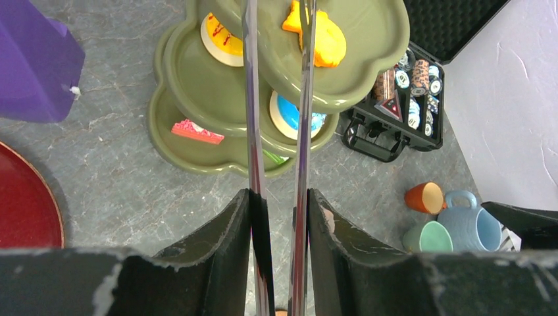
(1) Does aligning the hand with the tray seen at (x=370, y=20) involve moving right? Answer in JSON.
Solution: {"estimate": true}
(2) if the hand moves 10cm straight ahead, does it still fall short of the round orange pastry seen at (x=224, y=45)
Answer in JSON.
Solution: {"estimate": true}
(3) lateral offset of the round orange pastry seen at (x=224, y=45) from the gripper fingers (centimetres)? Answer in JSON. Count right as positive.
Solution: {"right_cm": -5.9}
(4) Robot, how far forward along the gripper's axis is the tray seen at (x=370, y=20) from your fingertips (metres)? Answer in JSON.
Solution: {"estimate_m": 0.193}
